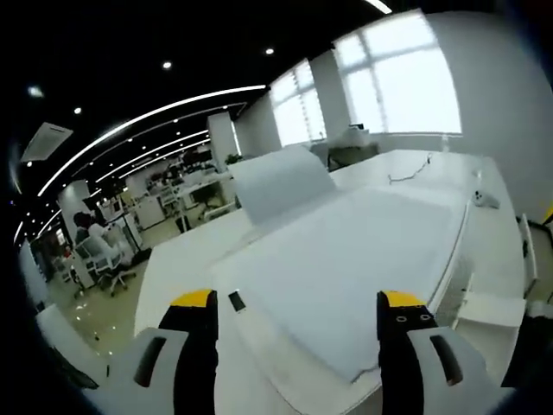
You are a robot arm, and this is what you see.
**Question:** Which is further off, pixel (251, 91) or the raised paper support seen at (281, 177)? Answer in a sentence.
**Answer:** Pixel (251, 91) is further.

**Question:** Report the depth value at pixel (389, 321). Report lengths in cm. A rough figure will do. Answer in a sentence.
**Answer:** That's 7 cm.

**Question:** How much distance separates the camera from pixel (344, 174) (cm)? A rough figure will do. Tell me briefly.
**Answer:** Somewhere near 116 cm.

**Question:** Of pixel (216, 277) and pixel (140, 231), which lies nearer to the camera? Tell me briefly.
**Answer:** Going with pixel (216, 277).

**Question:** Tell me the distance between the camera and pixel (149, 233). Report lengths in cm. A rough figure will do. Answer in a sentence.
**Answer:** Pixel (149, 233) sits about 360 cm away.

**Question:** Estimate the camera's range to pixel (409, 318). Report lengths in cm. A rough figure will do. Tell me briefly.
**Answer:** 6 cm.

